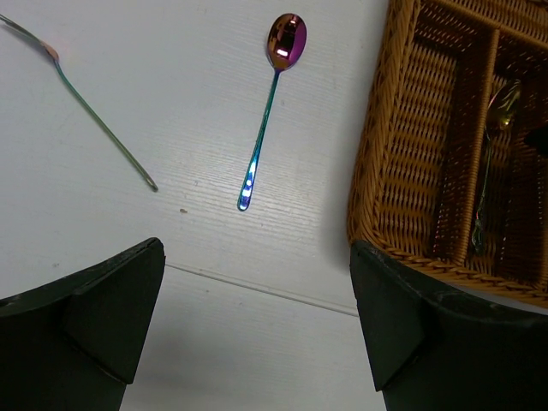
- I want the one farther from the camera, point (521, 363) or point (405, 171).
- Point (405, 171).
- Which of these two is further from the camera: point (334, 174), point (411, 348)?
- Point (334, 174).
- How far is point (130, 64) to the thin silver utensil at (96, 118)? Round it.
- Roughly 6 cm.
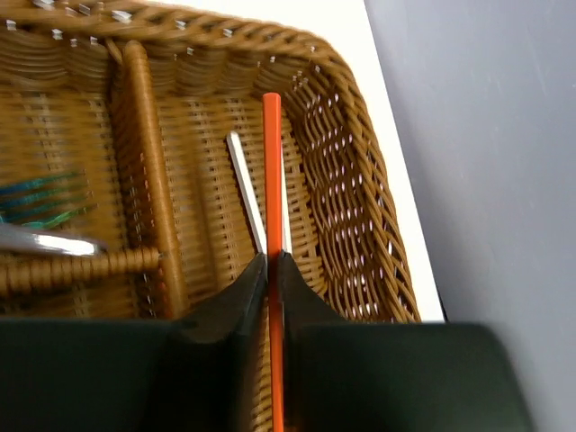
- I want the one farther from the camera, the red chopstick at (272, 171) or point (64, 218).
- Point (64, 218).
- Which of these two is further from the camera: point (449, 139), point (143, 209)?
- Point (449, 139).
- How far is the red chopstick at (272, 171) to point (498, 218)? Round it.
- Roughly 23 cm.
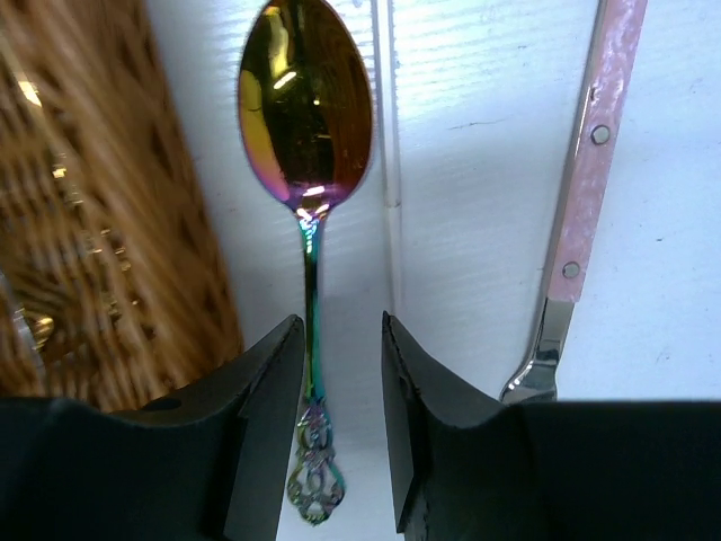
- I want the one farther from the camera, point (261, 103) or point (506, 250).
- Point (506, 250).
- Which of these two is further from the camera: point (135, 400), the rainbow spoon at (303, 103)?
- Point (135, 400).
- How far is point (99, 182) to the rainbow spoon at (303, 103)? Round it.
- Roughly 6 cm.
